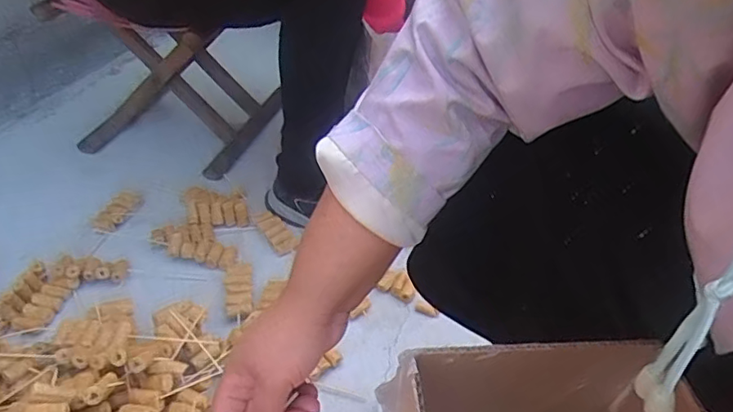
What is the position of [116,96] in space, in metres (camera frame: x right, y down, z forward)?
(-0.604, -0.264, 1.339)

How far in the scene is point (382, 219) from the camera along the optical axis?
0.375m

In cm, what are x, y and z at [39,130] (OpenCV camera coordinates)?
(-67.0, -15.4, 113.9)

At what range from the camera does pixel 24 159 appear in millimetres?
1112

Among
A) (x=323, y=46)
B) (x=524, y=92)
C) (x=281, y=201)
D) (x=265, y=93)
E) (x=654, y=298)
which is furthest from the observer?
(x=265, y=93)

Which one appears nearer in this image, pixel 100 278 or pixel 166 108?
pixel 100 278

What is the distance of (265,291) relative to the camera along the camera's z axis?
813 mm

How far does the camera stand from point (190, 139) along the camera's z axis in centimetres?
109.7

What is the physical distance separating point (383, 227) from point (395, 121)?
74 millimetres

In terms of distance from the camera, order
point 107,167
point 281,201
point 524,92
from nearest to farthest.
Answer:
point 524,92 → point 281,201 → point 107,167

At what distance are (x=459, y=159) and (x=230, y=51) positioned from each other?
0.844 meters

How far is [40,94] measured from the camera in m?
1.172

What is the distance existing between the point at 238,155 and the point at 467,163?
0.766 metres

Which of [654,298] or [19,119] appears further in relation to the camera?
[19,119]

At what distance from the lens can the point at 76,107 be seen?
124.2 centimetres

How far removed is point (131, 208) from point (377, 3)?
21.11 inches

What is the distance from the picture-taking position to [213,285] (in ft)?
2.751

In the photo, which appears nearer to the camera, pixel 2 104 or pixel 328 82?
pixel 328 82

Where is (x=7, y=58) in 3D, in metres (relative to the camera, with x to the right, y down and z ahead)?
(-0.705, -0.291, 1.095)

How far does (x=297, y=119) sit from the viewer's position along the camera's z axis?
2.824ft

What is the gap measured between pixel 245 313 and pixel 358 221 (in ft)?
1.477

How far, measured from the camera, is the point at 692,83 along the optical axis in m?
0.240

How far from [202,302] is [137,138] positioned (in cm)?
44.3
